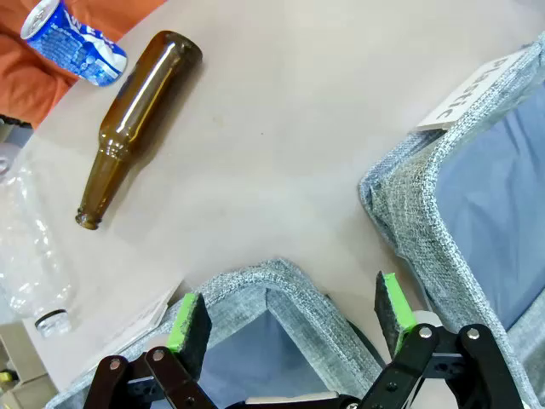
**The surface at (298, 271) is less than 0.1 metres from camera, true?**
no

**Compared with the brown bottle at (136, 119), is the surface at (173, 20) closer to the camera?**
no

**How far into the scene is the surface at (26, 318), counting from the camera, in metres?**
0.300 metres

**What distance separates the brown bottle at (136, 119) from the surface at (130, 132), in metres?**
0.012 metres

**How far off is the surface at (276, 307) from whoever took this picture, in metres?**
0.240 metres

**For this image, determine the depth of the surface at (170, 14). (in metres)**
0.300 metres

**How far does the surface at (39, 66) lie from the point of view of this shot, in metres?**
0.310 metres

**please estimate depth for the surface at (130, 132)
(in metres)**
0.244 metres

